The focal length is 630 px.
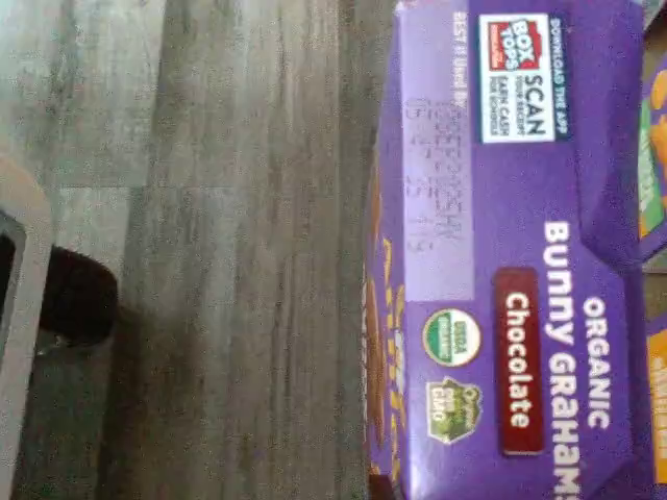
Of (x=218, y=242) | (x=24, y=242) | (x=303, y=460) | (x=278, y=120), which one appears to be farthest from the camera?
(x=278, y=120)

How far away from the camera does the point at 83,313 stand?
0.49 metres

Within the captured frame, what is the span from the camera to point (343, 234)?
63.2 centimetres

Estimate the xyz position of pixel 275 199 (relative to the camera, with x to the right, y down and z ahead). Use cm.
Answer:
(-6.9, -6.4, 64.6)

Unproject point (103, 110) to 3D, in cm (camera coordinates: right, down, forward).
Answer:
(-25.7, -16.2, 68.1)

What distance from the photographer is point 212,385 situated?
588 millimetres

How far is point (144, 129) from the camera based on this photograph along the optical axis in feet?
2.21

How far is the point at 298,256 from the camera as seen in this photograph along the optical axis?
626 millimetres

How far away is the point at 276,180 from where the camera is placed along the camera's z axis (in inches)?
25.67

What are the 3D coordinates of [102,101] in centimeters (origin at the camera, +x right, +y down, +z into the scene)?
(-25.9, -17.3, 68.5)

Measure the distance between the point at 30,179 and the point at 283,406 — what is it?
31.4cm

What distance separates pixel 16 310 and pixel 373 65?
0.48 metres

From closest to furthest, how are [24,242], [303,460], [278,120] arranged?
[24,242] → [303,460] → [278,120]

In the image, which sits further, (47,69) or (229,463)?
(47,69)

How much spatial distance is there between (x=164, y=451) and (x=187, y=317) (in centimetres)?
12.4

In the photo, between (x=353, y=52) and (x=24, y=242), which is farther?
(x=353, y=52)

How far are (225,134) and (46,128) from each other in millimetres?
192

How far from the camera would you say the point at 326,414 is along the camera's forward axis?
1.898 ft

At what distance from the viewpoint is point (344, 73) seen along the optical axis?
69.1cm

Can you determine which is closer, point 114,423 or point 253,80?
point 114,423

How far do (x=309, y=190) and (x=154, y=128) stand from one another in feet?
0.59

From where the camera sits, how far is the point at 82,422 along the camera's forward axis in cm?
58.0

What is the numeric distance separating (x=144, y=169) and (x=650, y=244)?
0.48 metres
